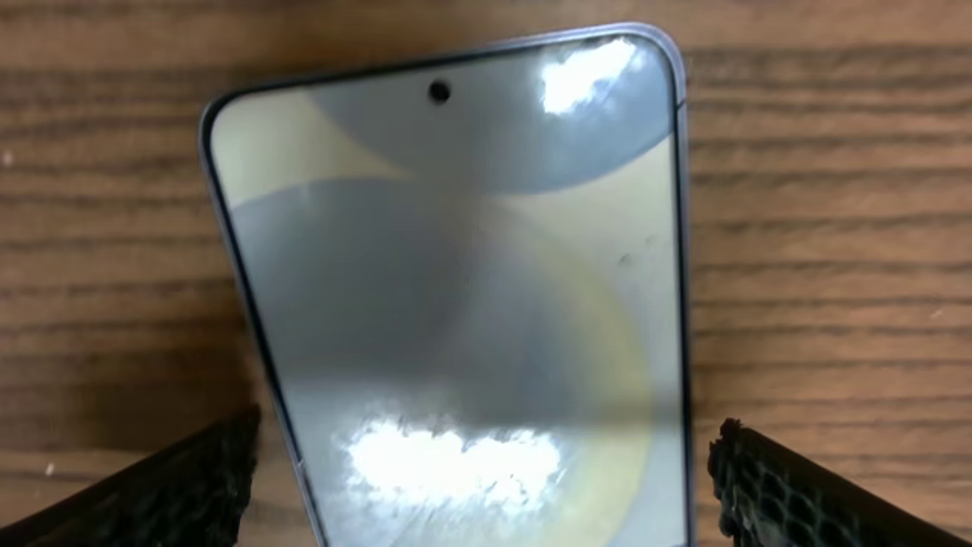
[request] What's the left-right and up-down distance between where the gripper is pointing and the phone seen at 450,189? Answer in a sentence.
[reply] In the wrist camera view, aligning the jaws with the phone seen at 450,189 takes a move of 0.2 inches left and 2.0 inches up.
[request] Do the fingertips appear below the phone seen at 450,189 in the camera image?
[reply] Yes.
